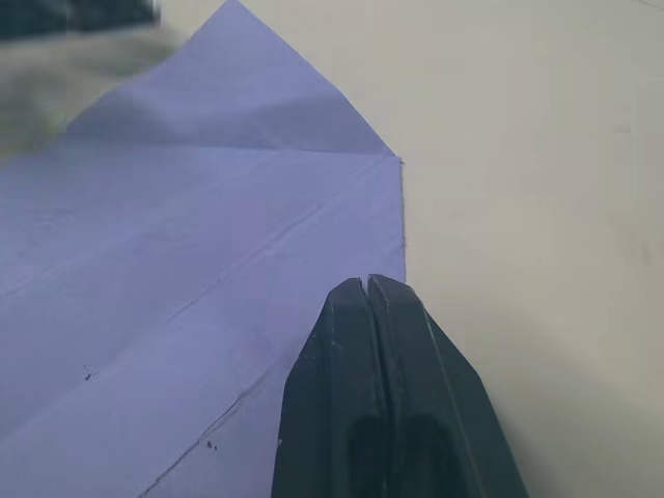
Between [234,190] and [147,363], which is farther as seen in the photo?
[234,190]

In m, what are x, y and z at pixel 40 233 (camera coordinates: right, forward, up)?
(-0.084, 0.116, 0.004)

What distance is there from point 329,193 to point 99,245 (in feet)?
0.224

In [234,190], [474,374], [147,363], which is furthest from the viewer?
[234,190]

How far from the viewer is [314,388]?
0.201 feet

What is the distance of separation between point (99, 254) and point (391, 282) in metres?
0.083

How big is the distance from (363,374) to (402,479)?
0.052ft

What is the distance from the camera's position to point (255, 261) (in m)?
0.112

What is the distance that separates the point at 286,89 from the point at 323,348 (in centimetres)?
12.7

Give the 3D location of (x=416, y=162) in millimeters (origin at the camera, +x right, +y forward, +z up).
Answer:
(31, 149, 31)

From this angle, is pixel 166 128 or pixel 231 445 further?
pixel 166 128

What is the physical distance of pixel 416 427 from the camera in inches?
2.23

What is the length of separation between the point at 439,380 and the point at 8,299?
0.109 meters

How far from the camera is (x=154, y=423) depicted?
0.084m

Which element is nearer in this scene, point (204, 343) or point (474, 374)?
point (474, 374)

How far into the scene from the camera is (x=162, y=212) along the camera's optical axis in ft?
0.401

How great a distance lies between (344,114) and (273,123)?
0.086 feet

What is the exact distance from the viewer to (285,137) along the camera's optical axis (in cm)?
14.1

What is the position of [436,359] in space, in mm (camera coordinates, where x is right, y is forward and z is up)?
(17, 64, -18)

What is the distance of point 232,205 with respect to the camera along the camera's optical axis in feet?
0.410

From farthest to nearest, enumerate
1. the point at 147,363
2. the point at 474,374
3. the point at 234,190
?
1. the point at 234,190
2. the point at 147,363
3. the point at 474,374

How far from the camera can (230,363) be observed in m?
0.092

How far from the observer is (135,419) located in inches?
3.35
